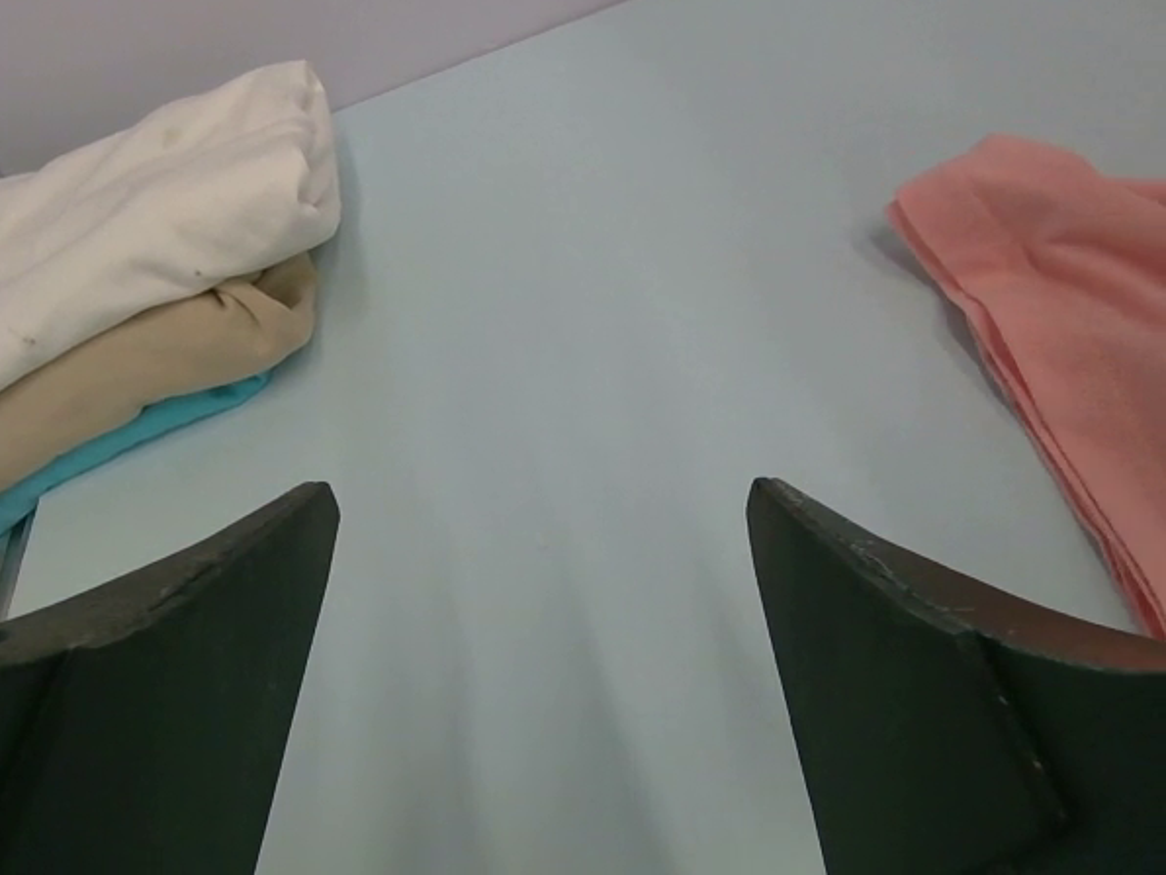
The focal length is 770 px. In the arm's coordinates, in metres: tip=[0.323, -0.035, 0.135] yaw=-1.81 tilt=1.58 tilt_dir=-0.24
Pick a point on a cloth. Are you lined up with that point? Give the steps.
Cloth: at (1045, 249)
Spot straight below the gripper: (651, 713)
Gap right in the image ≈ 0.171 m
Gap up in the image ≈ 0.154 m
Image right, in the arm's axes = (cos(yaw), sin(yaw)) = (cos(-1.81), sin(-1.81)) = (-0.237, -0.972)
Image up, in the arm's axes = (-sin(yaw), cos(yaw)) = (0.972, -0.237)
Move = gap right * image right + gap up * image up = 0.171 * (-0.237, -0.972) + 0.154 * (0.972, -0.237) = (0.109, -0.203) m
Goal = tip + move = (0.323, -0.035) + (0.109, -0.203) = (0.432, -0.238) m
Distance to move = sqrt(0.109^2 + (-0.203)^2) = 0.230 m
Lined up (within 0.02 m)? 0.230 >= 0.02, so no
